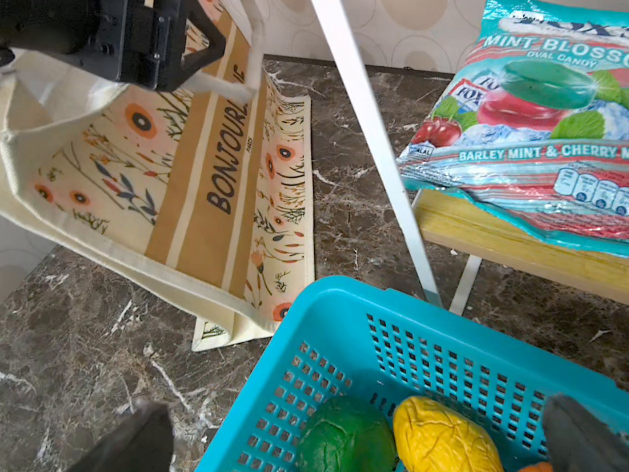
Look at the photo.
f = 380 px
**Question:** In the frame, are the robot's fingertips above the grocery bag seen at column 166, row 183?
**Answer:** no

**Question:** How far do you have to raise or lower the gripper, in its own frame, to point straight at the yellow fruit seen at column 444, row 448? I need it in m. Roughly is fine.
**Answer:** 0.16 m down

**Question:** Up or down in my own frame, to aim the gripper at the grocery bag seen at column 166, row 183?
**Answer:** down

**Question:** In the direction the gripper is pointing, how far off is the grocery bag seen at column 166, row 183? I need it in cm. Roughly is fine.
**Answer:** 24 cm

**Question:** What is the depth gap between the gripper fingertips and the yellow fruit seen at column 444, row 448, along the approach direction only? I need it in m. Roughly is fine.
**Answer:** 0.09 m

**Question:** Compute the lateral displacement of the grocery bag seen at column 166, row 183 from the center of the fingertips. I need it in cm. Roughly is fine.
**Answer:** 16 cm to the left

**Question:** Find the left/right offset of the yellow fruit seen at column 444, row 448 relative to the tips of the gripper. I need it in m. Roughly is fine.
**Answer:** 0.06 m to the right

